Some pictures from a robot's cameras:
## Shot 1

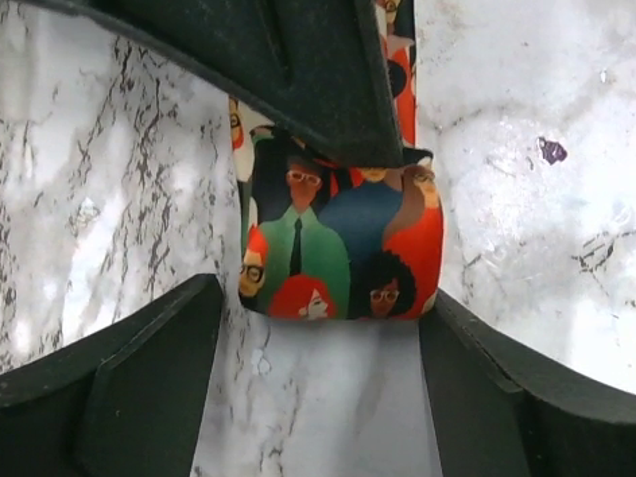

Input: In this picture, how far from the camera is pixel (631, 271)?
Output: About 151 millimeters.
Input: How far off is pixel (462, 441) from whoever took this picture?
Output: About 100 millimeters.
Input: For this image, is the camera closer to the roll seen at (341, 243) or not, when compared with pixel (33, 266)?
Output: Yes.
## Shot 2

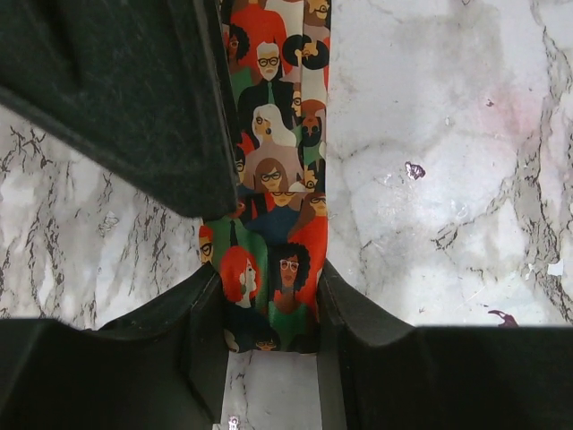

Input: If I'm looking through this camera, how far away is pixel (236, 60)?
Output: About 151 millimeters.
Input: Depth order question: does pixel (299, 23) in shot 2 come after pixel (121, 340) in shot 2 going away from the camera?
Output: Yes.
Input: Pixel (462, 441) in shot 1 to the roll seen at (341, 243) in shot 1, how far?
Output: About 48 millimeters.
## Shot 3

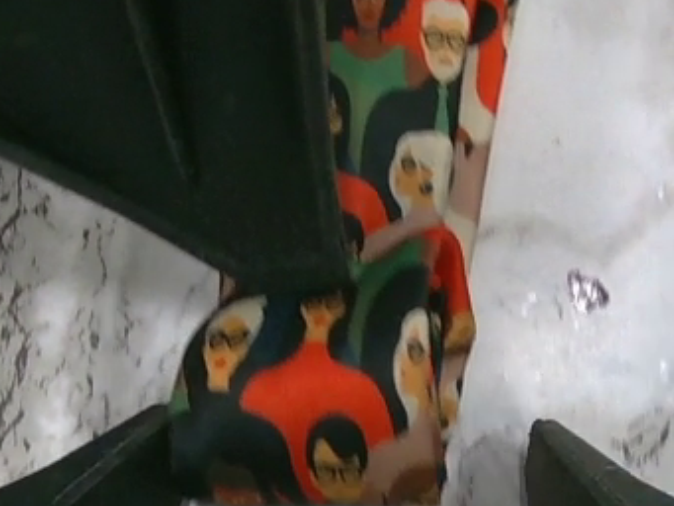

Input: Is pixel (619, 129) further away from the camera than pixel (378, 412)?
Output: Yes.
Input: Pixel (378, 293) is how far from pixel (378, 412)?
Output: About 21 millimeters.
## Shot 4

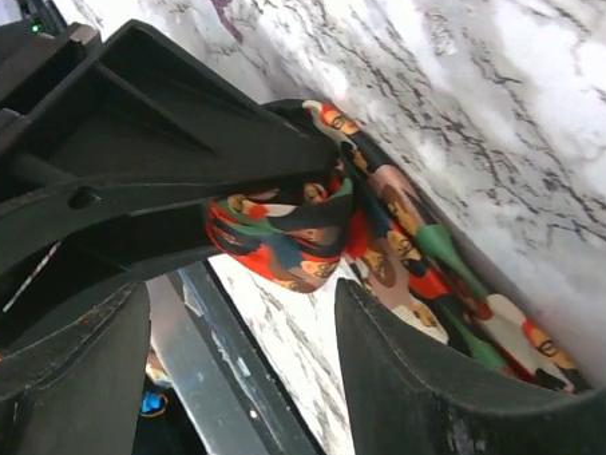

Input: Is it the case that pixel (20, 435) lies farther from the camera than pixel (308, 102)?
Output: No.
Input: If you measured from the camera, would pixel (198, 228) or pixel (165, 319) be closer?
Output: Pixel (198, 228).
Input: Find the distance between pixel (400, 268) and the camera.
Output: About 167 millimeters.
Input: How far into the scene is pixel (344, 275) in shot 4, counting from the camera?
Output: About 215 millimeters.
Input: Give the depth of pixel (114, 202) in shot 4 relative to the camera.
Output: About 147 millimeters.
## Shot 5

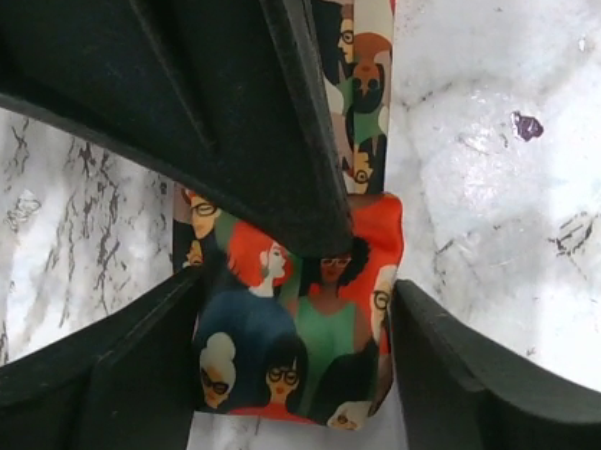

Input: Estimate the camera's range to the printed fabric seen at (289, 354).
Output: About 124 millimeters.
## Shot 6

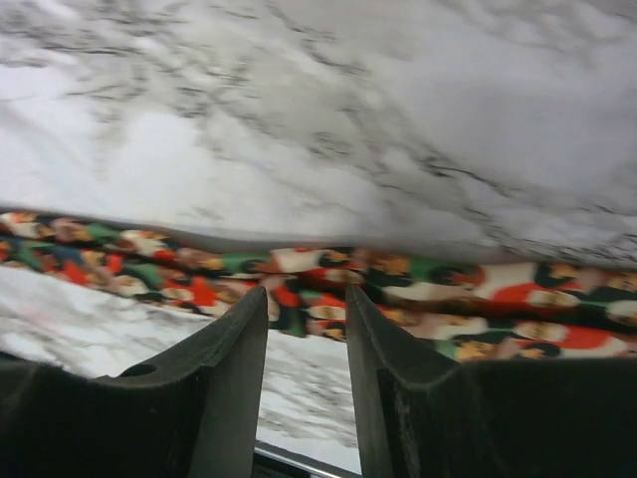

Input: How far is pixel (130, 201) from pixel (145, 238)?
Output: About 19 millimeters.
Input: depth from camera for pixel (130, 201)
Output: About 189 millimeters.
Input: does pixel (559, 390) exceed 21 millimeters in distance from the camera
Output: Yes.
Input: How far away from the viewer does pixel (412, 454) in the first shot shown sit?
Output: About 149 millimeters.
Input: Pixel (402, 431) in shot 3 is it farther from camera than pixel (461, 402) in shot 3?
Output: No.
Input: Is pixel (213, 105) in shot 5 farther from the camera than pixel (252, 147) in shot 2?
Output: No.
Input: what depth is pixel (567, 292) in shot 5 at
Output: About 154 millimeters.
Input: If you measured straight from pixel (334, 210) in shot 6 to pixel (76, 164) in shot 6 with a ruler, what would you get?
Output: About 126 millimeters.
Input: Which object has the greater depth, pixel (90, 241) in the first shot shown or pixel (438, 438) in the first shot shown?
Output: Pixel (90, 241) in the first shot shown.
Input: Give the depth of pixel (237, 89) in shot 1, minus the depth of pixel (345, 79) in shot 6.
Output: -26 millimeters.
